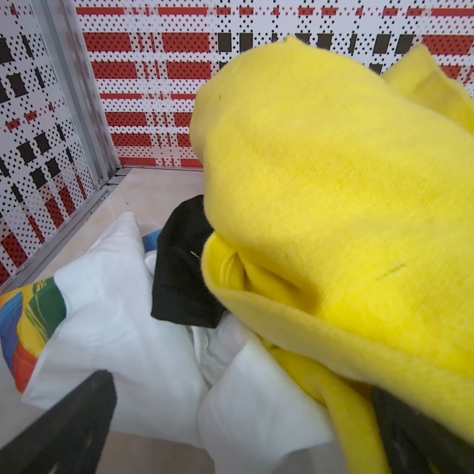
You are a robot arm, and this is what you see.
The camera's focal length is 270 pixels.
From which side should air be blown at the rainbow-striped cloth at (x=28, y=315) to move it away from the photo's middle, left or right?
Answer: Right.
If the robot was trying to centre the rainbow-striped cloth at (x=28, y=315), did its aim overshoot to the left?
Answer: No.
